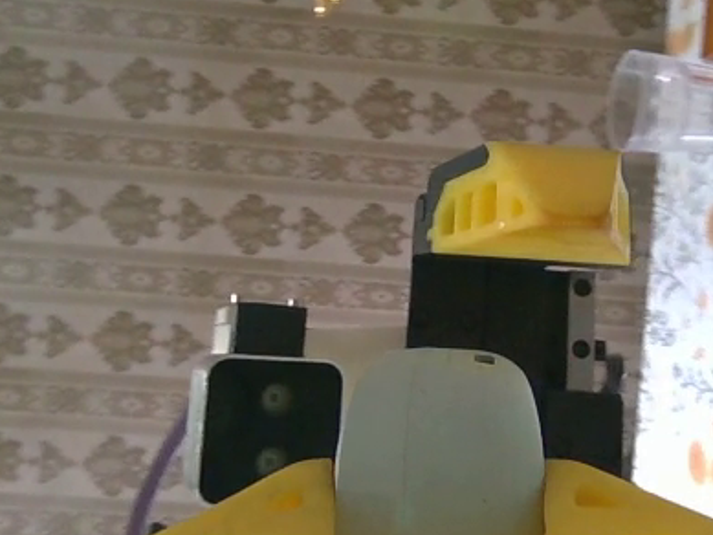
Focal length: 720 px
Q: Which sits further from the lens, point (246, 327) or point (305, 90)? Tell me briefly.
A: Probably point (305, 90).
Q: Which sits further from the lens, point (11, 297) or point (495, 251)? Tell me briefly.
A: Probably point (11, 297).
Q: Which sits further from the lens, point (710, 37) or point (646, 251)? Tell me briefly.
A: Probably point (646, 251).
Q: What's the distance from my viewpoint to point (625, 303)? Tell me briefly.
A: Around 80.7cm.
